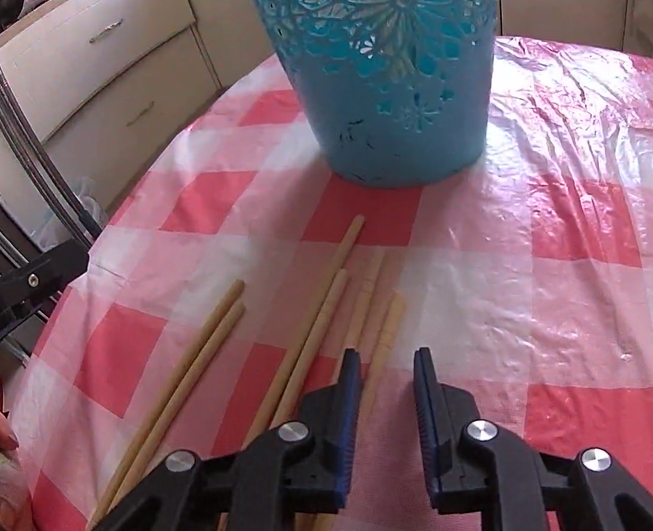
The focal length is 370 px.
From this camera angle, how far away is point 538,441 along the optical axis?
0.096 meters

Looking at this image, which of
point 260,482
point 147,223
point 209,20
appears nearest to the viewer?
point 260,482

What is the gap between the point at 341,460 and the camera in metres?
0.074

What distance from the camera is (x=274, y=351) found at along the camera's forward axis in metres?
0.150

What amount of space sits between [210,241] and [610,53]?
38.5 centimetres

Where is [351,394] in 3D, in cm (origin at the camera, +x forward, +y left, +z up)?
(9.6, -0.6, -3.5)

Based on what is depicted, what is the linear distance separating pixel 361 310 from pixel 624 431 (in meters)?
0.112

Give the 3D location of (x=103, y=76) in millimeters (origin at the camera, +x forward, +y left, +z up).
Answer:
(912, 739, 586)

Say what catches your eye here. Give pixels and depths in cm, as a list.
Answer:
- wooden chopsticks (322, 326): 14.7 cm
- checked tablecloth (629, 290): 11.4 cm
- blue basket (383, 25): 11.7 cm

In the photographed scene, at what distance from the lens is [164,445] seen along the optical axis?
0.135 meters

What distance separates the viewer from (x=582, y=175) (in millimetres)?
158

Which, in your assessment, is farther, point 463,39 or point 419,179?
point 419,179

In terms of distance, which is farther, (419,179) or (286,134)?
(286,134)

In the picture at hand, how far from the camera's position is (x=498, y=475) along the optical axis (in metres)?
0.059

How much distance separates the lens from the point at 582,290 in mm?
123

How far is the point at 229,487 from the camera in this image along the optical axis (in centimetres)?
7.0

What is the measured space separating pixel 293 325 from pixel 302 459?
83 millimetres

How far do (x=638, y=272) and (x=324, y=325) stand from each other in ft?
0.452
